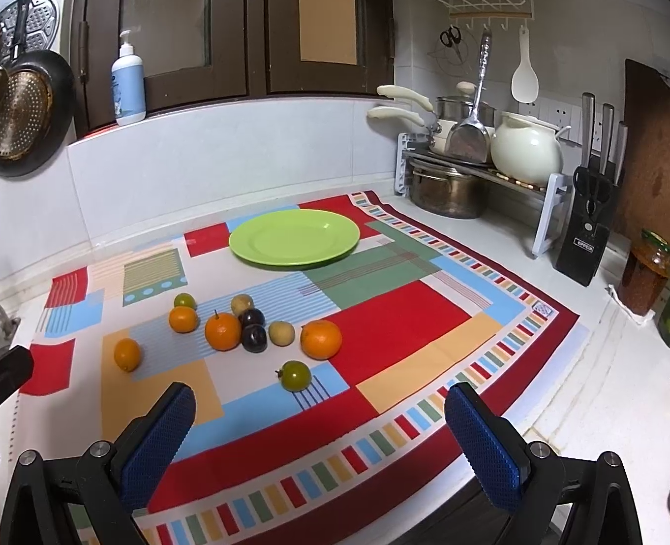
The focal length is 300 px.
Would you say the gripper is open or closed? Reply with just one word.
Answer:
Open
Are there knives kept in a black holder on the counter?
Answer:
Yes, a black holder with knives stands on the right side of the counter.
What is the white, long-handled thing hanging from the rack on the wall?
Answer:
A white spoon
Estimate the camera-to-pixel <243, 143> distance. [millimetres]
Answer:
512 mm
